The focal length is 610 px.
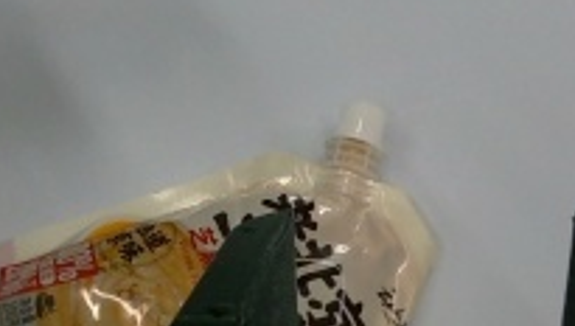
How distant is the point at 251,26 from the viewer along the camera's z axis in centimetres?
28.2

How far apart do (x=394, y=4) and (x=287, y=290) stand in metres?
0.213

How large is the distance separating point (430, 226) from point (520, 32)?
0.113 meters

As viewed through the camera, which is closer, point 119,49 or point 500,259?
point 500,259

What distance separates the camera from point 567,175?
0.225 metres

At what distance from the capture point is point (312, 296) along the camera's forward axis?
0.198m

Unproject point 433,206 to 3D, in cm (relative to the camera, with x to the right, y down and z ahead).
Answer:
(5.5, 1.6, 22.2)

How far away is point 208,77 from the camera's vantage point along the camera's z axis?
266mm

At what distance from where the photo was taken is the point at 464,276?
20.4cm

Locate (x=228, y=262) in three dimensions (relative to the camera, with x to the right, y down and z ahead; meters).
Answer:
(-0.008, 0.014, 0.088)

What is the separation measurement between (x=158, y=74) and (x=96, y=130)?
3.5 centimetres

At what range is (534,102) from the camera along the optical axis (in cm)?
24.7

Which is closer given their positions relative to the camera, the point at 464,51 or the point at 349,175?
the point at 349,175

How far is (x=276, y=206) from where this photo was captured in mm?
219

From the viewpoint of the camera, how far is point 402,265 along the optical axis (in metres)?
0.199

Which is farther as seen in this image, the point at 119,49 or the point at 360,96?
the point at 119,49

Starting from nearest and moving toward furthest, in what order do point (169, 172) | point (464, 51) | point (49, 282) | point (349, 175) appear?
1. point (49, 282)
2. point (349, 175)
3. point (169, 172)
4. point (464, 51)

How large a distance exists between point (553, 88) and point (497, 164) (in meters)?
0.049

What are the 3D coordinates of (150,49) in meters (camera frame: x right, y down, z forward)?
(-0.057, -0.048, 0.277)

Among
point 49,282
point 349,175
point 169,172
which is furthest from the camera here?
point 169,172

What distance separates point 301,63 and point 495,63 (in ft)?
0.276

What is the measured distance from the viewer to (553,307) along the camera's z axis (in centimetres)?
19.5

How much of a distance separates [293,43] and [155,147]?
76mm
